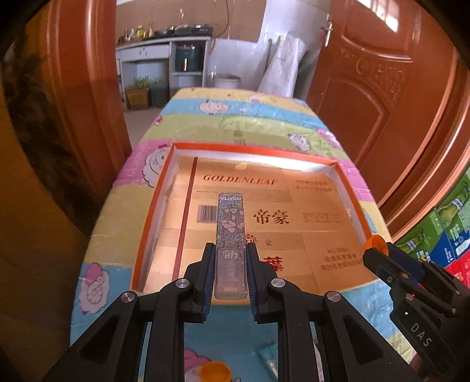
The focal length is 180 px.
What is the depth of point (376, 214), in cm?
27.5
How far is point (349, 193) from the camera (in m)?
0.263
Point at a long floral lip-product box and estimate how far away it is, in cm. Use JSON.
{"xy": [231, 261], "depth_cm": 10.3}
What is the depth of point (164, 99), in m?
1.520
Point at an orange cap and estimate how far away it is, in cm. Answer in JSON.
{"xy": [376, 241], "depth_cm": 13.0}
